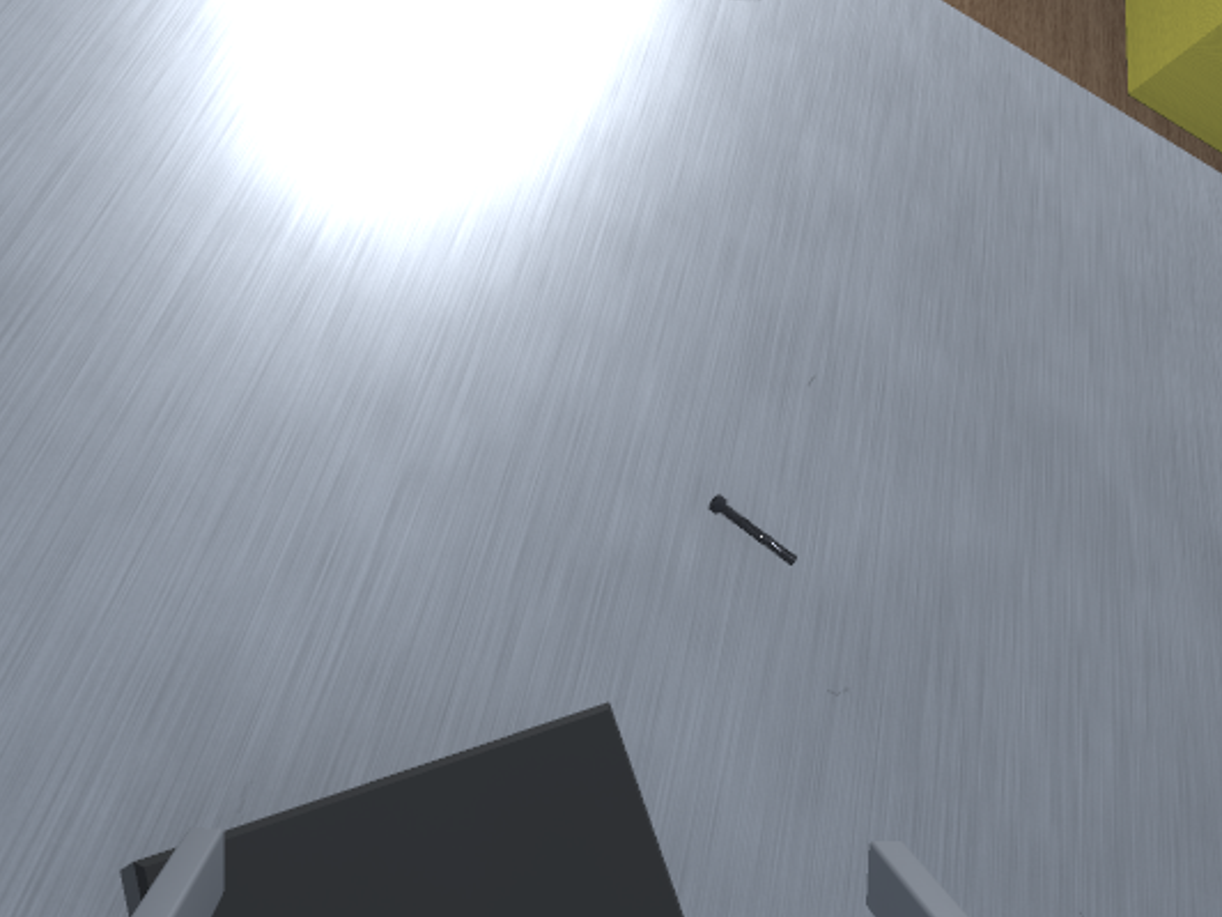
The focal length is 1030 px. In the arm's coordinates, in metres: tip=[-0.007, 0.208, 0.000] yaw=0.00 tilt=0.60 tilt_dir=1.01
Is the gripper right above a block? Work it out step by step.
Block: at (453, 876)
Spot straight below the gripper: (480, 871)
Gap right in the picture ≈ -0.004 m
Gap up in the picture ≈ -0.001 m
Picture right, in the arm's axes = (cos(yaw), sin(yaw)) = (cos(0.00), sin(0.00)) = (1.000, 0.000)
Picture up, in the arm's axes = (-sin(yaw), cos(yaw)) = (0.000, 1.000)
Move = gap right × picture right + gap up × picture up = -0.004 × (1.000, 0.000) + (-0.001) × (0.000, 1.000) = (-0.004, -0.001) m
Goal = tip + move = (-0.007, 0.208) + (-0.004, -0.001) = (-0.011, 0.207) m
Distance to move = √((-0.004)² + (-0.001)²) = 0.004 m
Lined up (within 0.02 m)? 0.004 < 0.02, so yes
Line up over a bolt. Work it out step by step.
Bolt: at (749, 529)
Spot straight below the gripper: (480, 871)
Gap right in the picture ≈ 0.083 m
Gap up in the picture ≈ 0.081 m
Picture right, in the arm's axes = (cos(yaw), sin(yaw)) = (cos(0.00), sin(0.00)) = (1.000, 0.000)
Picture up, in the arm's axes = (-sin(yaw), cos(yaw)) = (0.000, 1.000)
Move = gap right × picture right + gap up × picture up = 0.083 × (1.000, 0.000) + 0.081 × (0.000, 1.000) = (0.083, 0.081) m
Goal = tip + move = (-0.007, 0.208) + (0.083, 0.081) = (0.076, 0.289) m
Distance to move = √(0.083² + 0.081²) = 0.116 m
Lined up before moving (within 0.02 m)? 0.116 ≥ 0.02, so no
